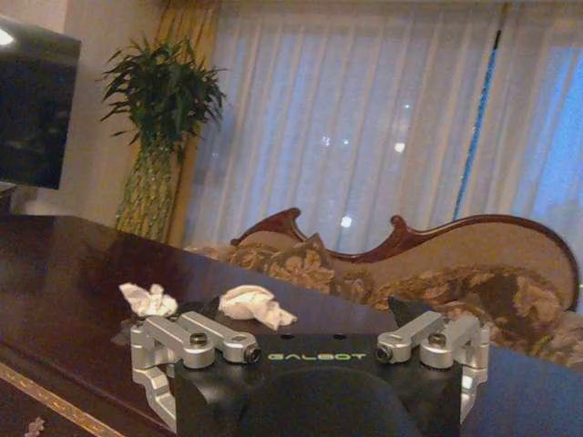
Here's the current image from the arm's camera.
### what is distance of point (108, 348) to the camera
Measure in cm. Digits only.
32.9

### Distance between point (503, 369) and point (118, 354) please
Measure in cm. Digits only.
47.4

### Find the distance between point (437, 155) and point (528, 277). Measure in cm. Digits only.
116.9

